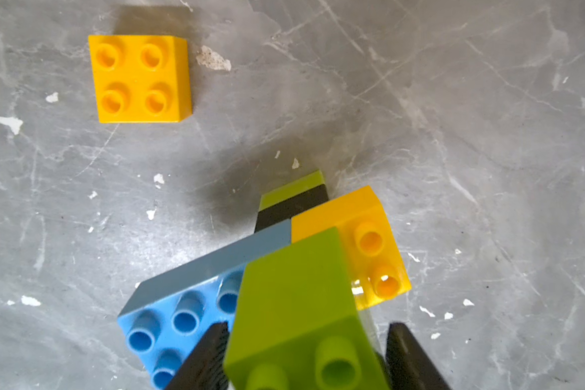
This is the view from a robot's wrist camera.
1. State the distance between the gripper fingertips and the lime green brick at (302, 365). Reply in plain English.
The distance separating the lime green brick at (302, 365) from the fingertips is 0.027 m.
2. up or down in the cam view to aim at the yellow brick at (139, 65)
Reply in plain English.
In the gripper's camera frame, the direction toward the yellow brick at (139, 65) is up.
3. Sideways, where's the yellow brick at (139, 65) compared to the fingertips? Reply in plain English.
The sideways correction needed to align the end effector with the yellow brick at (139, 65) is 0.065 m to the left.
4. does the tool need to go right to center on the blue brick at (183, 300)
no
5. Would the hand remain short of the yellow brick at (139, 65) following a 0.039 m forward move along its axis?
yes
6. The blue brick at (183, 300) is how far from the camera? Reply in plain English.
From the lens, the blue brick at (183, 300) is about 0.114 m away.
